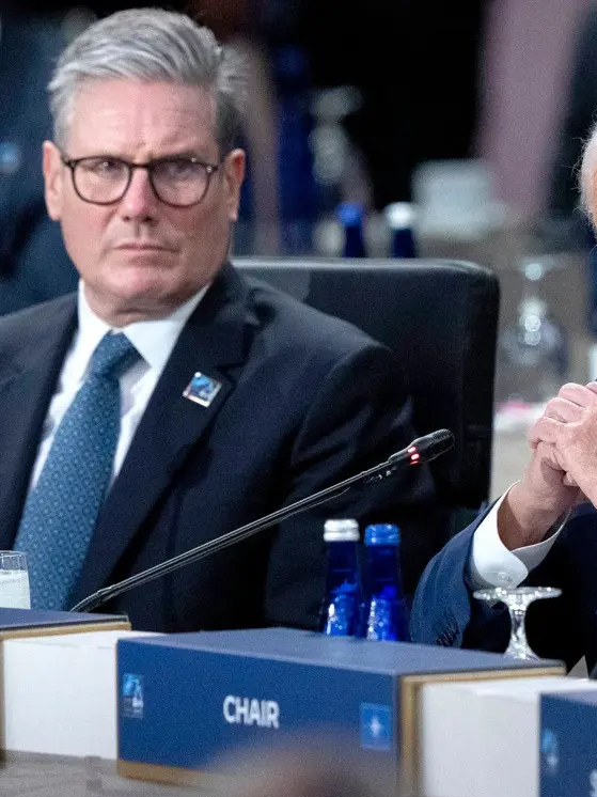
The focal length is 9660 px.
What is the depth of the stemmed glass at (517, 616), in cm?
656.9
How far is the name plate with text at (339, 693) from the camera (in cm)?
632.5
